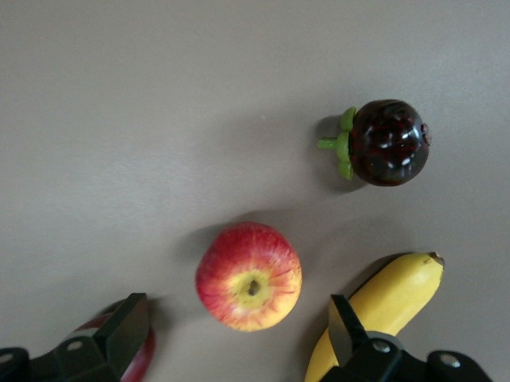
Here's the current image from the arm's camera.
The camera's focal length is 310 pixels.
**How wide is the apple seen at (249, 278) from the gripper's point of view in cm? Tell me briefly.**
That'd be about 6.8cm.

**So how far away from us is the apple seen at (249, 278) in this picture in cm? Tell me briefly.**
Estimated at 19.9cm.

**how far away is the banana seen at (392, 298) from the apple seen at (249, 278)
Answer in cm. Tell me briefly.**
11.6cm

